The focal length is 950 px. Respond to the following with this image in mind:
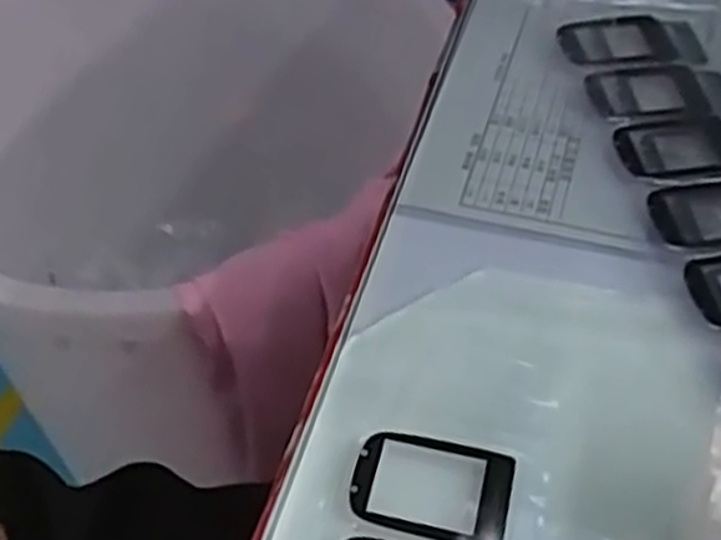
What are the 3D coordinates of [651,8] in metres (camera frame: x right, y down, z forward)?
(0.150, -0.135, 0.502)

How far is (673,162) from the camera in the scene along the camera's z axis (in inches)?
16.48

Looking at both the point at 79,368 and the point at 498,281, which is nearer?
the point at 498,281

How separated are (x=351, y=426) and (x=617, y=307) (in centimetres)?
11.7

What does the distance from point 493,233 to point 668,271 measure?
70 millimetres

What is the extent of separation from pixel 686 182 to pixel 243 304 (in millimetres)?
302

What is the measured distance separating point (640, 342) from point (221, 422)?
387 mm

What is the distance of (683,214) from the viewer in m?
0.40

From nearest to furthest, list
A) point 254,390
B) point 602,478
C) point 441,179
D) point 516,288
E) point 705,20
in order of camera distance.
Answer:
point 602,478 → point 516,288 → point 441,179 → point 705,20 → point 254,390

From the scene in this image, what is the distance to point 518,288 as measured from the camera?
37.5 centimetres

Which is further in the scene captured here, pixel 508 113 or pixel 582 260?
pixel 508 113

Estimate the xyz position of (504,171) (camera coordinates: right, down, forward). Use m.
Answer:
(0.063, -0.043, 0.421)

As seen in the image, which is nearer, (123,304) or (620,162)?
(620,162)

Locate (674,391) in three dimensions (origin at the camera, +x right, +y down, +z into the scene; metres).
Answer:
(0.110, 0.043, 0.338)

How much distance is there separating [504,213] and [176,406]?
35.3 centimetres

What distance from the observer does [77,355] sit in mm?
662

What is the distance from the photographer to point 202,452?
0.68 meters

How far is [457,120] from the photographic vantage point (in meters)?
0.44

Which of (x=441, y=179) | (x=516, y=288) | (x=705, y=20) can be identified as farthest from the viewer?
(x=705, y=20)

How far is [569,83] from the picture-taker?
1.519 ft

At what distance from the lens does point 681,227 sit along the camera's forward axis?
1.295 ft

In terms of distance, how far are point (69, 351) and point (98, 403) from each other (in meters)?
0.04

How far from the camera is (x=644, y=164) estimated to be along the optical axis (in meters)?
0.42
